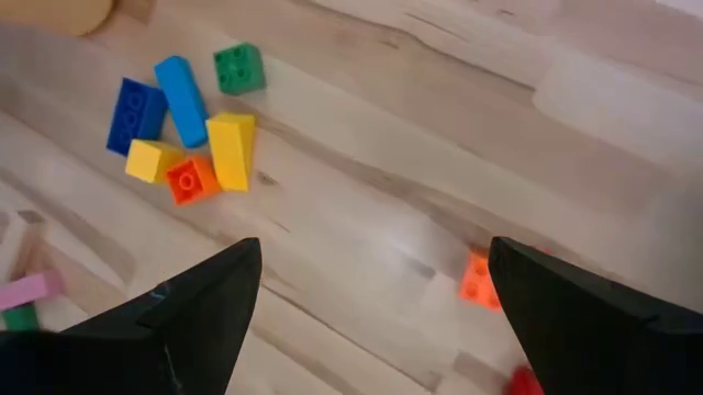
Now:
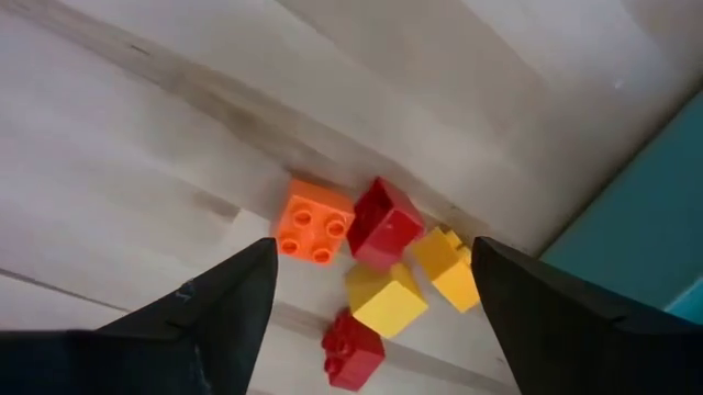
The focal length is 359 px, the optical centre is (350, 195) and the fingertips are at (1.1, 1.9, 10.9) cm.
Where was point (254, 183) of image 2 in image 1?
[445, 253]
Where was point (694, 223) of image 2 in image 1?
out of view
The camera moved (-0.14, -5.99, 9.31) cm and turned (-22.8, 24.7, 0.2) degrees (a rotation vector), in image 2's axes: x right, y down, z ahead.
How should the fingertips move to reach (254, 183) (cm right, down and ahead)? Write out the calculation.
In image 1: (445, 253)
Lens distortion: small
Without the rotation = (445, 253) rotated by (22.8, -24.7, -0.2) degrees = (286, 106)
Parallax in y = 106 - 183 = -77 px
Pixels from centre = 106 - 195 = -89 px
Depth = (focal length · move down - pixels from centre · move ahead) / parallax = (359 · (-5.99) - (-89) · 9.31) / (-77) = (-2150.41 - (-828.59)) / (-77) = -1321.82 / (-77) = 17.2 cm
Right of the camera = (x - centre x) · depth / focal length = (254 - 350) · 17.2 / 359 = -4.6 cm
Down from the camera = (y - centre y) · depth / focal length = (183 - 195) · 17.2 / 359 = -0.6 cm
Offset = (right, down, depth) - fingertips = (-4.6, -0.6, 17.2) - (1.1, 1.9, 10.9) = (-5.7, -2.5, 6.3) cm
Would the fingertips close on that exact spot? no
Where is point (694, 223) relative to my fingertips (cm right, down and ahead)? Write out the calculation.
In image 1: out of view, so can't triangulate
Estimated depth ≈ 15.2 cm
Right of the camera ≈ 14.8 cm
Down from the camera ≈ 1.2 cm
Offset = (right, down, depth) - fingertips = (14.8, 1.2, 15.2) - (1.1, 1.9, 10.9) = (13.7, -0.7, 4.3) cm
Would the fingertips close on that exact spot? no
